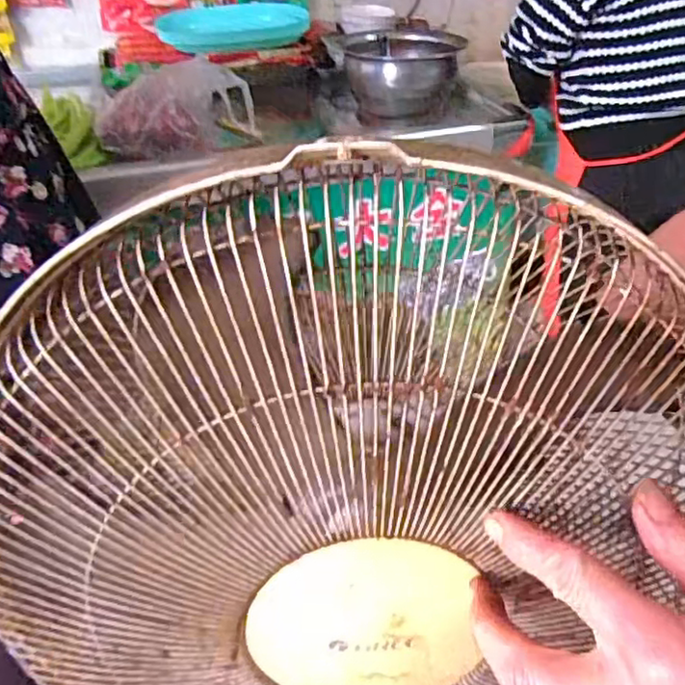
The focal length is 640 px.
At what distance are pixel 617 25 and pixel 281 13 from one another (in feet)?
2.81

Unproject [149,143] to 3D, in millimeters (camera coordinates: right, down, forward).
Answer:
(-335, -356, 1136)

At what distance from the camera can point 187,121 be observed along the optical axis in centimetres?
112.6

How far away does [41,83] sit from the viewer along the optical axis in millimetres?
1579

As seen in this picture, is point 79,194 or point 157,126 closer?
point 79,194

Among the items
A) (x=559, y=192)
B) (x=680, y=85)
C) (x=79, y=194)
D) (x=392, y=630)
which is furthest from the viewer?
(x=680, y=85)

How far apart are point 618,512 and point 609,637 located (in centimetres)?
9.7

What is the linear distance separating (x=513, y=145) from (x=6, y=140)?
0.94 m

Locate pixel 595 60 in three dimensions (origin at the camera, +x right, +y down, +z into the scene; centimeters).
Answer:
(47.6, -53.1, 110.0)

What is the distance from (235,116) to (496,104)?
55.3 centimetres

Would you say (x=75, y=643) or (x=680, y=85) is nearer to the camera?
(x=75, y=643)

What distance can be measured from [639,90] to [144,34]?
3.875 ft

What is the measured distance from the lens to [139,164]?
111.1cm

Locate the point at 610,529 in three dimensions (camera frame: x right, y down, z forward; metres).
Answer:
(0.137, 0.094, 0.327)

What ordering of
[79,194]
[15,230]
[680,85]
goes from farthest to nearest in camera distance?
[680,85] > [79,194] > [15,230]

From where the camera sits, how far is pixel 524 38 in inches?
44.46

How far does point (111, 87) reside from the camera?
1392mm

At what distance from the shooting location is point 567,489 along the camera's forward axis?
1.100 feet

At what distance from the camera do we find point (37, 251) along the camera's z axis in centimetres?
73.5

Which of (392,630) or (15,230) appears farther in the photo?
(15,230)

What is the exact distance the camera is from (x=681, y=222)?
15.85 inches

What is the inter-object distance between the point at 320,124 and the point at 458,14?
22.27 inches

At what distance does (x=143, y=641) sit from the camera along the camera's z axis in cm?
35.2
